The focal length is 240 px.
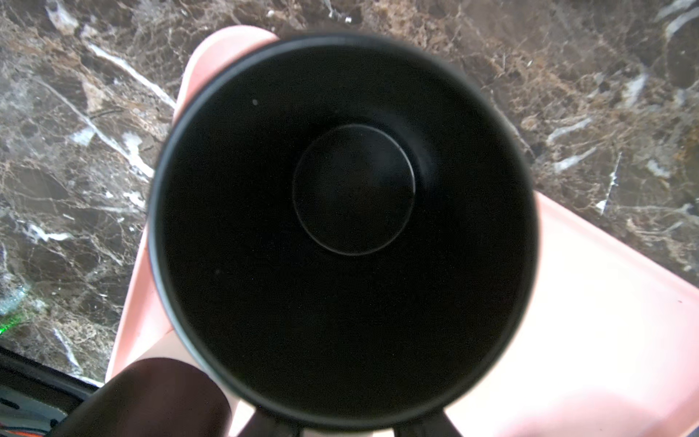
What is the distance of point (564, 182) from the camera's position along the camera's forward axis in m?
0.143

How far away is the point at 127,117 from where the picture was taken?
0.461 ft

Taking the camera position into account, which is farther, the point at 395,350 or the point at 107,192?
the point at 107,192

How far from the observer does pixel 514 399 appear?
18.3 centimetres

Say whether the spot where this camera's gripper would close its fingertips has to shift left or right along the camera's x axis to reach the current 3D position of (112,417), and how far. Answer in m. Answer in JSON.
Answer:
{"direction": "left", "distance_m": 0.108}

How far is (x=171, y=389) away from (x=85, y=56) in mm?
173

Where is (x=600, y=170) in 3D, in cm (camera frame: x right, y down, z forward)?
(14.6, -2.5, 14.1)

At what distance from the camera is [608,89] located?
130mm

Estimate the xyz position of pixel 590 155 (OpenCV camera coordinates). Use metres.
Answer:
(0.138, -0.033, 0.139)

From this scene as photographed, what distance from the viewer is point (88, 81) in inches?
5.36

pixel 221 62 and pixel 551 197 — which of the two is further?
pixel 551 197

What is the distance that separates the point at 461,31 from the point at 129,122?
18.9cm

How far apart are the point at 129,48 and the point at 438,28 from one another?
0.163m

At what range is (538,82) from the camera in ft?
0.427

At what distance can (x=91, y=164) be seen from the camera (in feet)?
0.487

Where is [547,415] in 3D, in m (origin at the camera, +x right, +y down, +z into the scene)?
(0.151, 0.140, 0.185)

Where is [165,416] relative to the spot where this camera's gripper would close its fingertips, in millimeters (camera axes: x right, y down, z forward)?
(-90, 40, 24)

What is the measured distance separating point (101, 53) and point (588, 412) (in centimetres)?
38.7

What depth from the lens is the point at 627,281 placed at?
6.10 inches

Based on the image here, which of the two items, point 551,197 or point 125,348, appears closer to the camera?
point 551,197

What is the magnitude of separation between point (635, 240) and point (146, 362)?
30.0cm

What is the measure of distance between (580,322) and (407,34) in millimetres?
201

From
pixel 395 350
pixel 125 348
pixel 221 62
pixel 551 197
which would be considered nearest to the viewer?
pixel 395 350

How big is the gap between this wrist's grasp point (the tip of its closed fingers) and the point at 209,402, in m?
0.100

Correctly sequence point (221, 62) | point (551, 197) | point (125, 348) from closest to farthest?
1. point (221, 62)
2. point (551, 197)
3. point (125, 348)

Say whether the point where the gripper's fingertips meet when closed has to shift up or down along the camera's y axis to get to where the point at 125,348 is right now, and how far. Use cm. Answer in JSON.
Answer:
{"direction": "down", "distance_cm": 3.6}

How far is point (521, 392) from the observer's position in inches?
7.11
